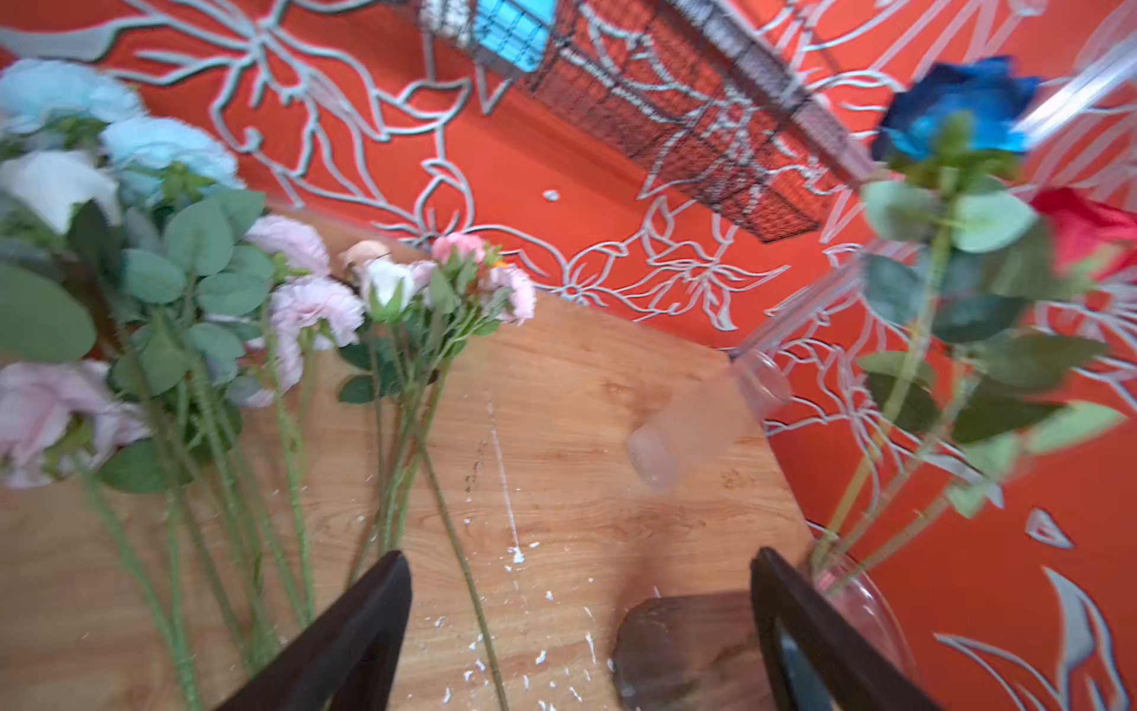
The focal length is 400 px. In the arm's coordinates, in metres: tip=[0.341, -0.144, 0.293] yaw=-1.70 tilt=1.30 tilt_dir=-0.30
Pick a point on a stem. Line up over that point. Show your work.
Stem: pixel (432, 477)
Going straight down, the gripper lands at: (344, 702)
Offset right in the picture ~ 0.019 m
Offset up in the picture ~ 0.151 m
Picture right, in the arm's axes = (cos(yaw), sin(yaw)) = (cos(-1.70), sin(-1.70)) = (-0.129, -0.992)
Picture up, in the arm's axes = (-sin(yaw), cos(yaw)) = (0.992, -0.129)
Move = offset right * picture right + offset up * picture up = 0.019 * (-0.129, -0.992) + 0.151 * (0.992, -0.129) = (0.147, -0.038) m
New position = tip + move = (0.341, -0.144) + (0.147, -0.038) = (0.488, -0.182) m
Distance to move = sqrt(0.147**2 + (-0.038)**2) = 0.152 m
Lined up already (within 0.02 m)? 0.152 >= 0.02, so no
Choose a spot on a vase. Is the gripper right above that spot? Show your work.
Vase: pixel (684, 657)
Going straight down, the gripper lands at: (344, 702)
Offset right in the picture ~ 0.225 m
Offset up in the picture ~ 0.026 m
Picture right, in the arm's axes = (cos(yaw), sin(yaw)) = (cos(-1.70), sin(-1.70)) = (-0.129, -0.992)
Picture up, in the arm's axes = (-sin(yaw), cos(yaw)) = (0.992, -0.129)
Move = offset right * picture right + offset up * picture up = 0.225 * (-0.129, -0.992) + 0.026 * (0.992, -0.129) = (-0.003, -0.227) m
New position = tip + move = (0.341, -0.144) + (-0.003, -0.227) = (0.338, -0.371) m
Distance to move = sqrt((-0.003)**2 + (-0.227)**2) = 0.227 m
Lined up (within 0.02 m)? 0.227 >= 0.02, so no
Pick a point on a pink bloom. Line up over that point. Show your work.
Pink bloom: pixel (468, 243)
Going straight down, the gripper lands at: (344, 702)
Offset right in the picture ~ -0.024 m, after correcting for the viewing angle (in raw pixels, the point is right of the landing spot)
Offset up in the picture ~ 0.389 m
Picture right, in the arm's axes = (cos(yaw), sin(yaw)) = (cos(-1.70), sin(-1.70)) = (-0.129, -0.992)
Picture up, in the arm's axes = (-sin(yaw), cos(yaw)) = (0.992, -0.129)
Move = offset right * picture right + offset up * picture up = -0.024 * (-0.129, -0.992) + 0.389 * (0.992, -0.129) = (0.389, -0.026) m
New position = tip + move = (0.341, -0.144) + (0.389, -0.026) = (0.730, -0.170) m
Distance to move = sqrt(0.389**2 + (-0.026)**2) = 0.390 m
Lined up already (within 0.02 m)? 0.390 >= 0.02, so no
